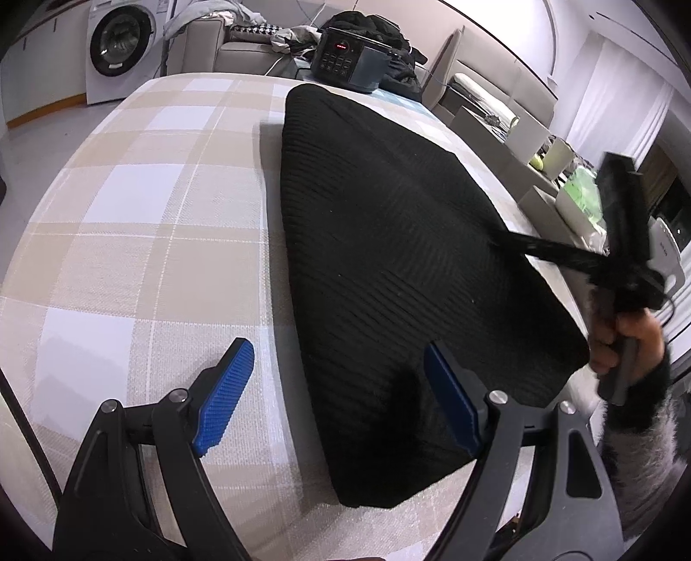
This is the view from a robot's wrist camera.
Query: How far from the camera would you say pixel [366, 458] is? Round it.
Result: 0.11 metres from the camera.
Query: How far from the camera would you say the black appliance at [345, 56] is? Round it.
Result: 0.67 metres from the camera.
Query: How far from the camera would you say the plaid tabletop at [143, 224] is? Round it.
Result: 0.17 metres from the camera.
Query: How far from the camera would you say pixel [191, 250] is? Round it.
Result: 0.17 metres from the camera.
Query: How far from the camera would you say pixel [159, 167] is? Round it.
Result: 0.21 metres from the camera.
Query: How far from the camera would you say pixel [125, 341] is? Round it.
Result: 0.12 metres from the camera.
